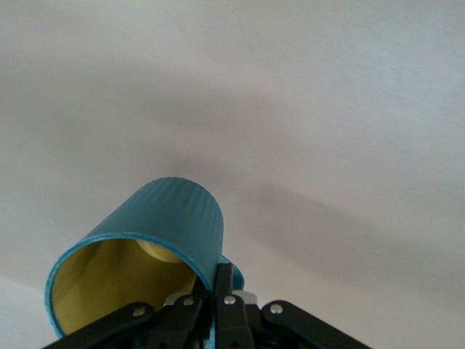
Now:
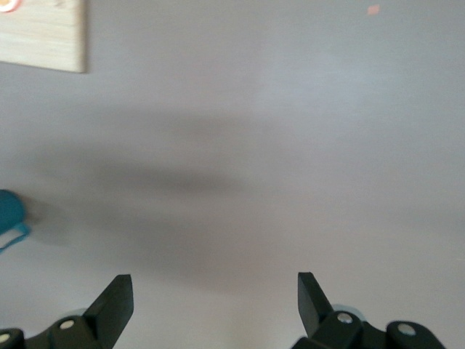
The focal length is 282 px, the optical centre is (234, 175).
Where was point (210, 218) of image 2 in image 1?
[337, 204]
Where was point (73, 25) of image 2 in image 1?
out of view
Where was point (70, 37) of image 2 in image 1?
out of view
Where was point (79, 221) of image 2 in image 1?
[133, 167]
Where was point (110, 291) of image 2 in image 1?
on the gripper
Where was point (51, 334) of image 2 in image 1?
on the gripper
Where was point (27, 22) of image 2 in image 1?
out of view
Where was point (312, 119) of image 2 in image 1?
out of view
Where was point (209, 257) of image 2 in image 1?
[315, 260]
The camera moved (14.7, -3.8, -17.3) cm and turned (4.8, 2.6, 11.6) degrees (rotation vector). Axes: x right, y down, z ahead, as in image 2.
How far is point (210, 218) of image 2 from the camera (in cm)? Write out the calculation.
Match in image 1: (337, 204)
Lens distortion: small
Corrected for the turn = (337, 204) rotated by (-4.8, -2.6, -11.6) degrees = (330, 207)
Parallax in x = 330 - 210 = 120 px
Pixels from centre = 330 - 234 = 96 px
Depth = (focal length * move right - pixels from centre * move ahead) / parallax = (282 * 14.7 - 96 * (-17.3)) / 120 = (4145.4 - (-1660.8)) / 120 = 5806.2 / 120 = 48.4 cm
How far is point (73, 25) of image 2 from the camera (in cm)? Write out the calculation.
Match in image 1: out of view, so can't triangulate
Estimated depth ~ 41.5 cm
